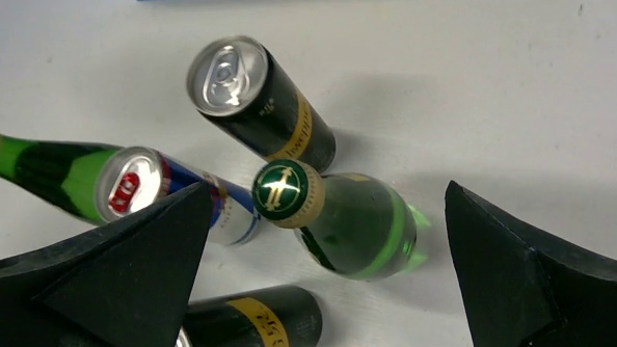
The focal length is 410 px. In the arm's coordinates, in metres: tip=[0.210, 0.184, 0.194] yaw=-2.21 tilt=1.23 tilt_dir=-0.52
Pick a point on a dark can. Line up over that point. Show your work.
Dark can: pixel (272, 119)
Where the gripper would land: (377, 222)
Offset right in the image ≈ -0.065 m
Offset up in the image ≈ 0.065 m
Image right, in the arm's axes = (cos(yaw), sin(yaw)) = (cos(-2.21), sin(-2.21)) = (-0.597, -0.803)
Image up, in the arm's axes = (-sin(yaw), cos(yaw)) = (0.803, -0.597)
Move = offset right × image right + offset up × image up = -0.065 × (-0.597, -0.803) + 0.065 × (0.803, -0.597) = (0.091, 0.013) m
Target = tip + move = (0.210, 0.184) + (0.091, 0.013) = (0.301, 0.197) m
Distance to move = √(0.091² + 0.013²) = 0.092 m
Lined up before the move (within 0.02 m)? 0.092 ≥ 0.02, so no
